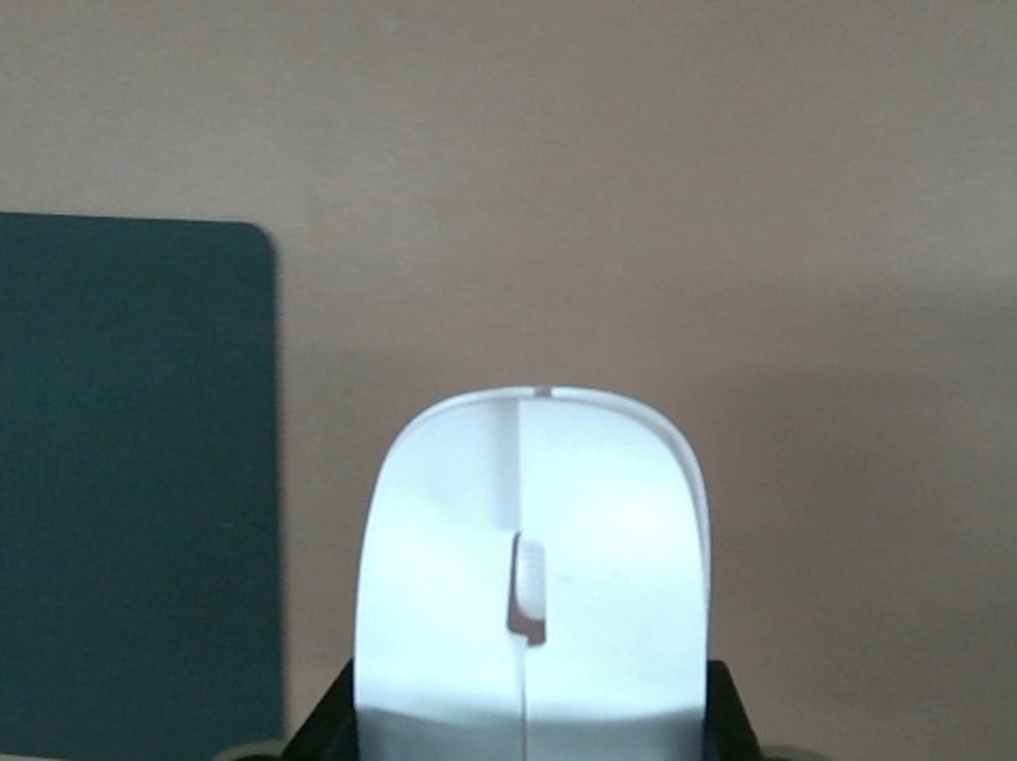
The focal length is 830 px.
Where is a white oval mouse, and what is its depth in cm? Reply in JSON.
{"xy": [530, 628], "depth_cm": 12.9}
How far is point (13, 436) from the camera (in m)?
0.295
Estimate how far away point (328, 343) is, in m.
0.283
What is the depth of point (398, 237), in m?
0.275
